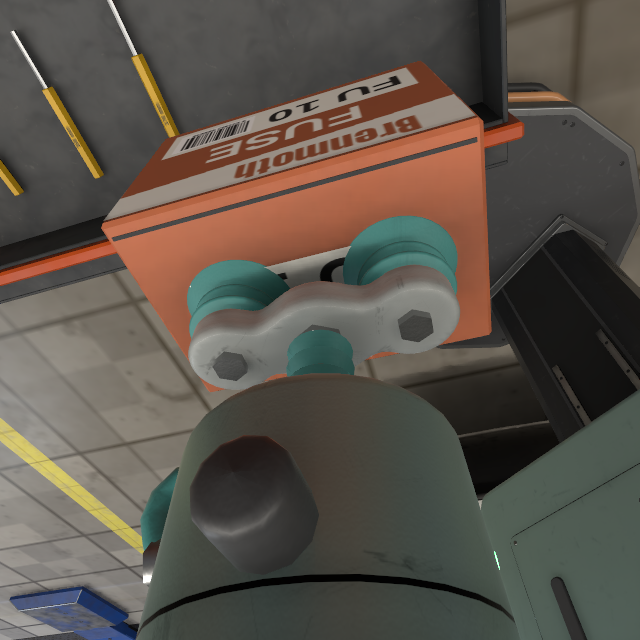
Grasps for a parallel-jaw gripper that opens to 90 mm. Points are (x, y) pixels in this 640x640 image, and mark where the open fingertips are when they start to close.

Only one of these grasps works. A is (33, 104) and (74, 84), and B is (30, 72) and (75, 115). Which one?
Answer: A

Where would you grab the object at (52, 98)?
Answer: [[49, 114], [76, 105]]

